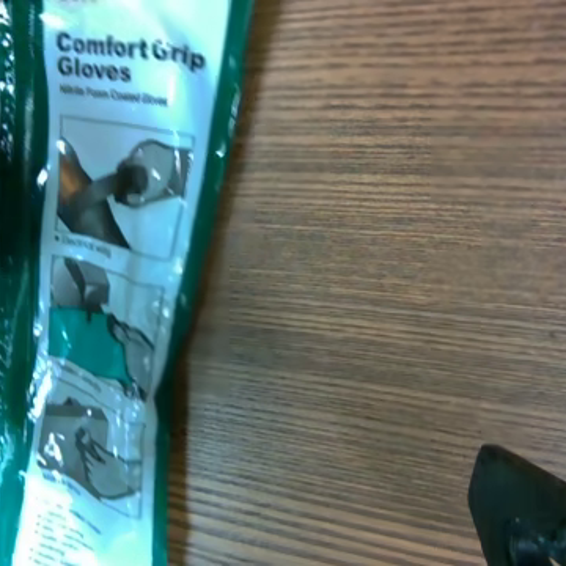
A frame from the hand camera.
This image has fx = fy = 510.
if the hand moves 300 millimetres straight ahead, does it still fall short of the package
no
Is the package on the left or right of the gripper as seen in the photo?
left
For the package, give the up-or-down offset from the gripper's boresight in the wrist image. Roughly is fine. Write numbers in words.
up by fifty-seven millimetres
